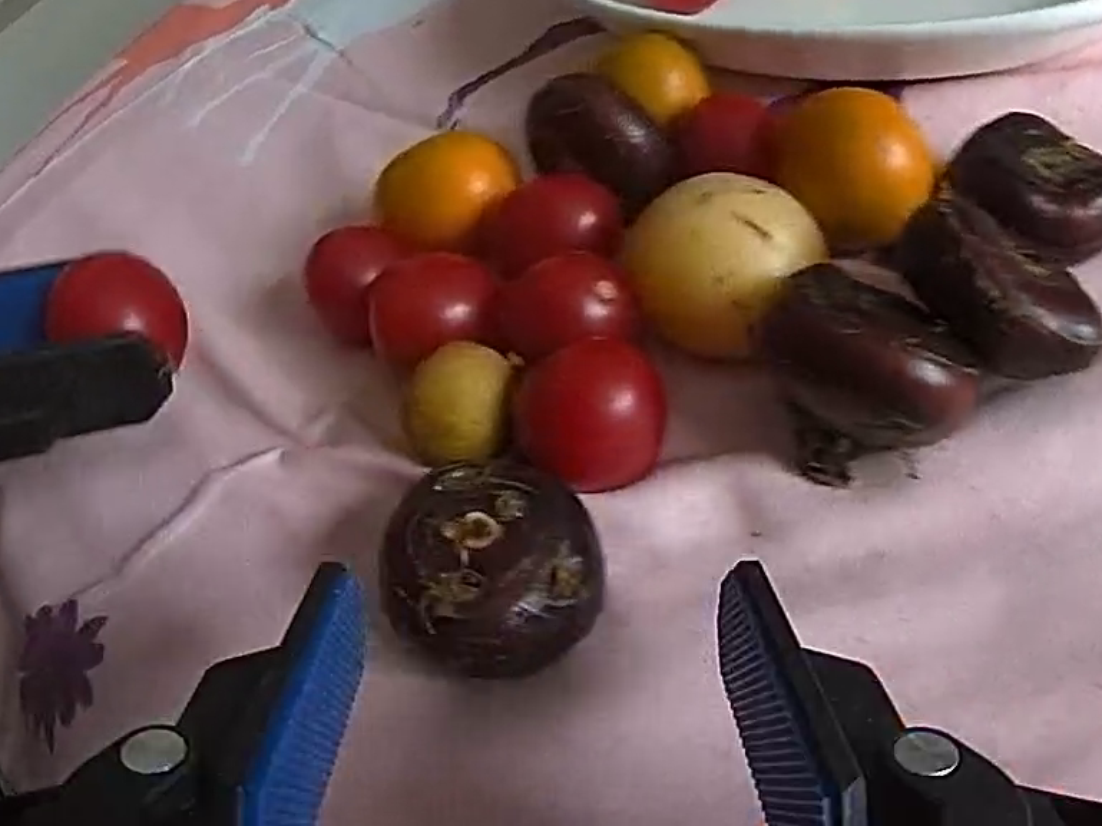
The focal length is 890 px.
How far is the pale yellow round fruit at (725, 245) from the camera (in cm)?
19.2
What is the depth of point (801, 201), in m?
0.191
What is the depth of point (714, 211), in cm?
17.8
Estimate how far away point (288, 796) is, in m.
0.081
